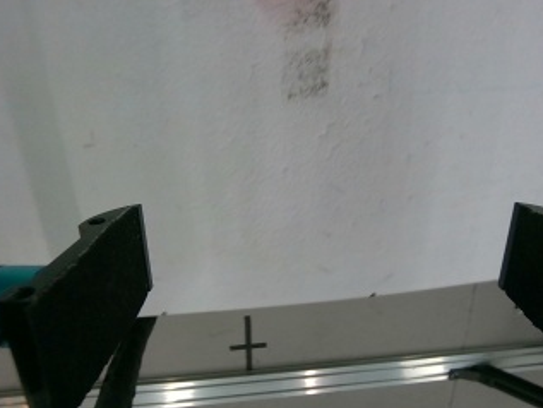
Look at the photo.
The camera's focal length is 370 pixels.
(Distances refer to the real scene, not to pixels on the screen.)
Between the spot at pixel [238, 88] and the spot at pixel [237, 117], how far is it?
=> approximately 1.4 centimeters
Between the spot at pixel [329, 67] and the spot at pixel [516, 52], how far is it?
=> approximately 10.1 centimeters
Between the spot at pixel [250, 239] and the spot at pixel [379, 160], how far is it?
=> approximately 8.4 centimeters
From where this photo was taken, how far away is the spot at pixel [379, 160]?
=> approximately 20.4 centimeters
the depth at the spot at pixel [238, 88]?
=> approximately 18.4 centimeters
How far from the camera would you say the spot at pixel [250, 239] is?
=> approximately 21.3 centimeters
